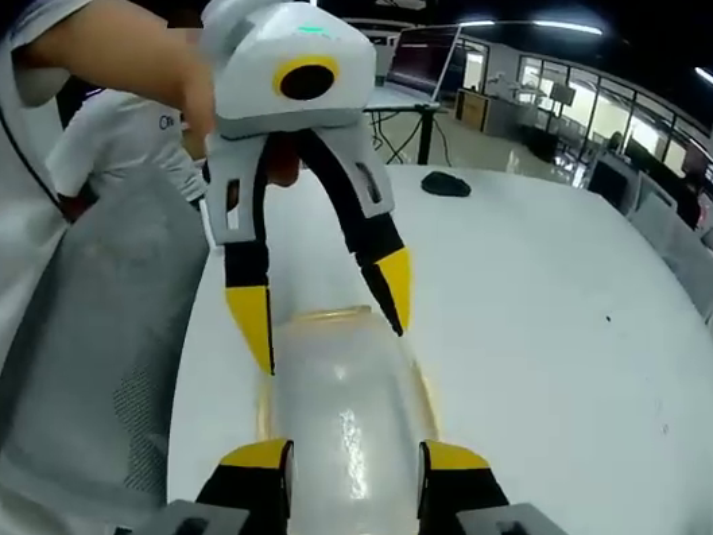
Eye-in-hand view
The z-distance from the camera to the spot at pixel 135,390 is 0.211 meters.
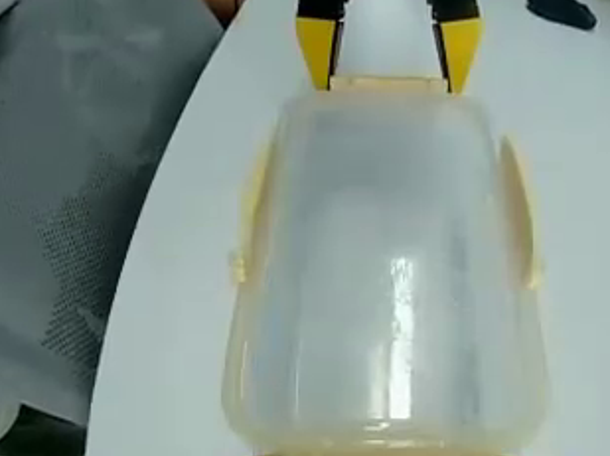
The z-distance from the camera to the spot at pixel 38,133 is 0.263 meters.
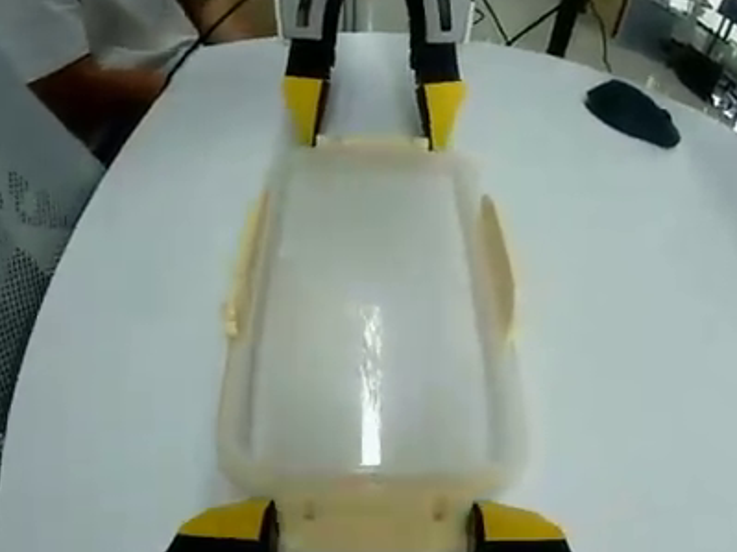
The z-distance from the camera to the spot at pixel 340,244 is 0.185 meters.
